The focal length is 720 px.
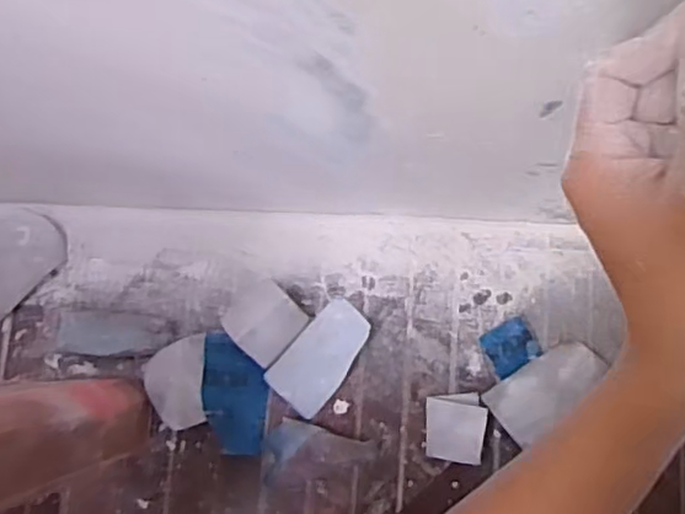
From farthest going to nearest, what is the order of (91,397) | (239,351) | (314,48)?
(239,351), (91,397), (314,48)

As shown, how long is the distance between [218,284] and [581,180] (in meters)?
0.45

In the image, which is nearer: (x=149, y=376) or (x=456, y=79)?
(x=456, y=79)

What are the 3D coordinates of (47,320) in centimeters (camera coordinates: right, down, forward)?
(-26.2, 5.6, 65.4)

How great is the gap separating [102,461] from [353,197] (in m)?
0.28

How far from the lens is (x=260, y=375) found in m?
0.62

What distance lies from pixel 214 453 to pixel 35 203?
0.29 meters

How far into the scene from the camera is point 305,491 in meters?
0.62

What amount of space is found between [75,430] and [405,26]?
356 millimetres

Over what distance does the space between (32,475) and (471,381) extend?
0.35 metres

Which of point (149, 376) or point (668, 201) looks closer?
point (668, 201)

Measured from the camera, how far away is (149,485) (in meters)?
0.62

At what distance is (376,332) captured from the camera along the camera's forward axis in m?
0.64

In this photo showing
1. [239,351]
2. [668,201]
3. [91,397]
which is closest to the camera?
[668,201]

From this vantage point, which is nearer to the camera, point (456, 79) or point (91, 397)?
point (456, 79)

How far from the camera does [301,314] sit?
2.071ft

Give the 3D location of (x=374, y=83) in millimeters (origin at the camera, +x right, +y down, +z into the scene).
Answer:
(18, -97, 401)

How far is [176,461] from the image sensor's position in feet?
2.05

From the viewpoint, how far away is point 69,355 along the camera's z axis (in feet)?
2.12

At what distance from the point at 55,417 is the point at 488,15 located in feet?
1.23

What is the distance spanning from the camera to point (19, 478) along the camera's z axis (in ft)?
1.47

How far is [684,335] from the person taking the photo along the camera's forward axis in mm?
243

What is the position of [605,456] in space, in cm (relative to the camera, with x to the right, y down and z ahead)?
(10.0, 7.6, 27.0)
